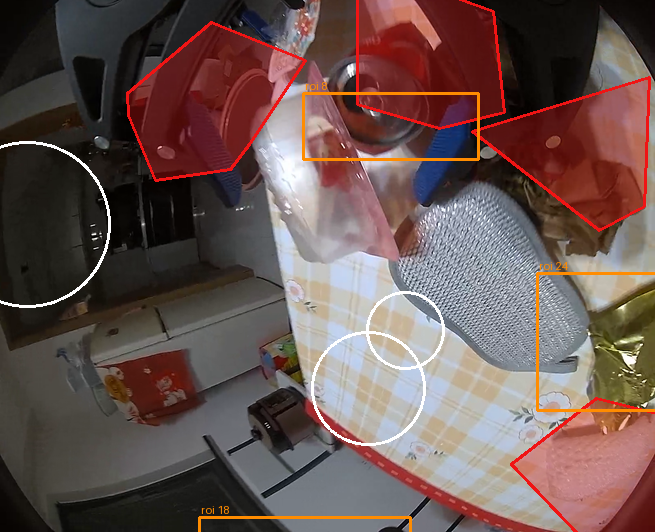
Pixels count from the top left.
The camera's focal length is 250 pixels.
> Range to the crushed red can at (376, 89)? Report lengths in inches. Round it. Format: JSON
{"value_in": 4}
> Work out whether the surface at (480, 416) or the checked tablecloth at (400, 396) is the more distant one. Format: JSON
{"value": "checked tablecloth at (400, 396)"}
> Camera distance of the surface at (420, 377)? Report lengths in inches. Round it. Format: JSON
{"value_in": 9}
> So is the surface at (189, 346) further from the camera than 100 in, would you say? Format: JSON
{"value": false}
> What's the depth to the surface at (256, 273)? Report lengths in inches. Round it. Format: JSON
{"value_in": 79}
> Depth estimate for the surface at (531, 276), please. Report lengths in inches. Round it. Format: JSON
{"value_in": 4}
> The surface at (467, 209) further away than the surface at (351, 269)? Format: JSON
{"value": false}
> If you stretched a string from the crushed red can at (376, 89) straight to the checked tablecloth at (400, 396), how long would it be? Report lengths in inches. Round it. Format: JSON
{"value_in": 11}
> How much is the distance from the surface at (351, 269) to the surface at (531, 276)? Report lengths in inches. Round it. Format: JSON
{"value_in": 7}
